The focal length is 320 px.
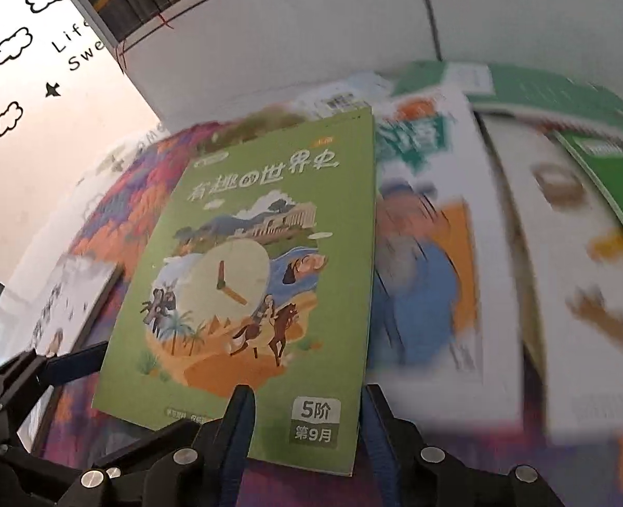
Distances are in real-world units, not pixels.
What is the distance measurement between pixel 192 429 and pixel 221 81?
47.4cm

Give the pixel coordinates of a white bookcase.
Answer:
(299, 33)

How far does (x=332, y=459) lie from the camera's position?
0.328ft

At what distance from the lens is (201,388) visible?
0.447 ft

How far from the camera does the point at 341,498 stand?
3.99 inches

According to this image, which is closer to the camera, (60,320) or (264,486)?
(264,486)

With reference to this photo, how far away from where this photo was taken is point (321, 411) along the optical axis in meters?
0.11

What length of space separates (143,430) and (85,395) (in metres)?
0.08

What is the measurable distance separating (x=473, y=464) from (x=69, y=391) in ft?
0.91

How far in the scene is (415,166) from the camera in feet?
0.58

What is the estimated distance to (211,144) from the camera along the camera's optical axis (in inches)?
13.04

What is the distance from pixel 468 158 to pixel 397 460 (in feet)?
0.53

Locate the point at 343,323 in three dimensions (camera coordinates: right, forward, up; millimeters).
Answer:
(13, 130, -29)

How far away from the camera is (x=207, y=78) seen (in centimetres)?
42.9

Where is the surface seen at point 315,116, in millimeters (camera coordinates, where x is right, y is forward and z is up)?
(4, 297, 137)

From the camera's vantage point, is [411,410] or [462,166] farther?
[462,166]

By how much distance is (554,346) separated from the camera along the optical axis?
0.10 m

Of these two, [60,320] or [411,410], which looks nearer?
[411,410]
